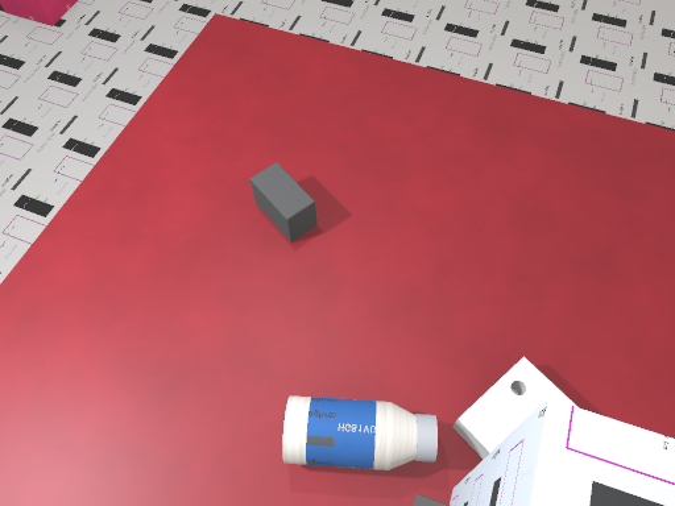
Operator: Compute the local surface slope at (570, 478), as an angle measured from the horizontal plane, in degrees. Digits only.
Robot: 0
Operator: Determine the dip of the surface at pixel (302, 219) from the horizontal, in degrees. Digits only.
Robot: 89
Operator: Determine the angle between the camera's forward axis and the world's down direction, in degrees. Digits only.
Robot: 31
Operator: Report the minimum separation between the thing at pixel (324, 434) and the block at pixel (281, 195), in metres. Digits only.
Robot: 0.139
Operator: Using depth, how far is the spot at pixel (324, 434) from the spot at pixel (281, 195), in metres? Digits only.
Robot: 0.196
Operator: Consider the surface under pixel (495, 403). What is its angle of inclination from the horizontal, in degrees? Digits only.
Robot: 0
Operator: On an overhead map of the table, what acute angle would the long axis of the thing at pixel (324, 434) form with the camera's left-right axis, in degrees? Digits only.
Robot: 4
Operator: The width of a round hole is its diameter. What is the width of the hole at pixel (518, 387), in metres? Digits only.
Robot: 0.010
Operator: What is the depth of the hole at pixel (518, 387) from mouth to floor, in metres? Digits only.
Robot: 0.019
